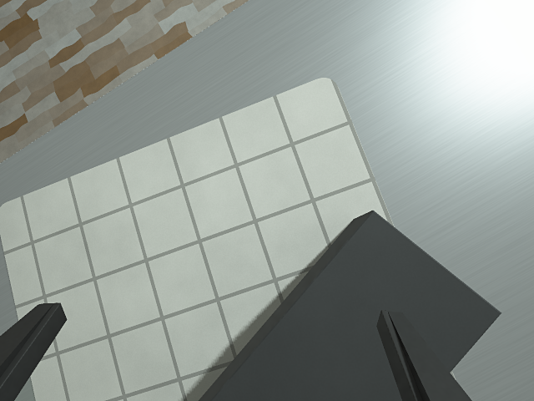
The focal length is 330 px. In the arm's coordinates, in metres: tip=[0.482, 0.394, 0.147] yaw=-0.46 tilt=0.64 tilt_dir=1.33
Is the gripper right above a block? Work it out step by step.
Block: at (344, 320)
Spot straight below the gripper: (277, 268)
Offset right in the picture ≈ 0.037 m
Offset up in the picture ≈ -0.013 m
Picture right, in the arm's axes = (cos(yaw), sin(yaw)) = (cos(-0.46), sin(-0.46)) = (0.896, -0.444)
Picture up, in the arm's axes = (-sin(yaw), cos(yaw)) = (0.444, 0.896)
Move = offset right * picture right + offset up * picture up = 0.037 * (0.896, -0.444) + (-0.013) * (0.444, 0.896) = (0.027, -0.028) m
Target = tip + move = (0.482, 0.394) + (0.027, -0.028) = (0.509, 0.366) m
Length of the move = sqrt(0.027^2 + (-0.028)^2) = 0.039 m
Lined up (within 0.02 m)? 0.039 >= 0.02, so no
